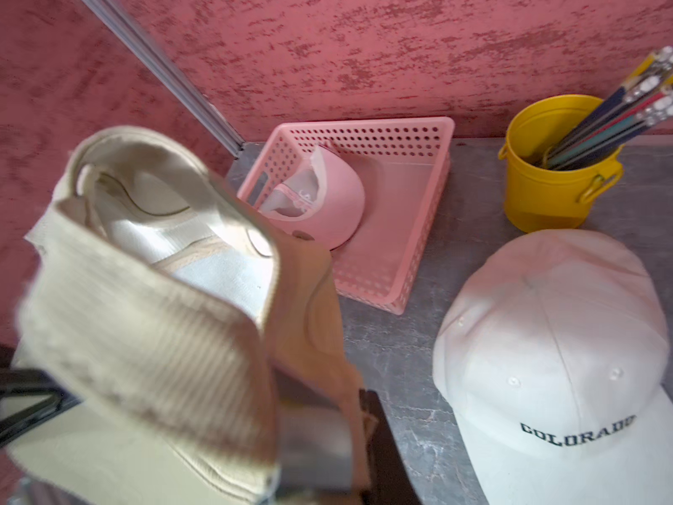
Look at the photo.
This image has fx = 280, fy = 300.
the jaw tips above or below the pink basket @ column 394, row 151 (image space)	below
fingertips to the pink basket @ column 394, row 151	43.1 centimeters
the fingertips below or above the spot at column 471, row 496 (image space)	above
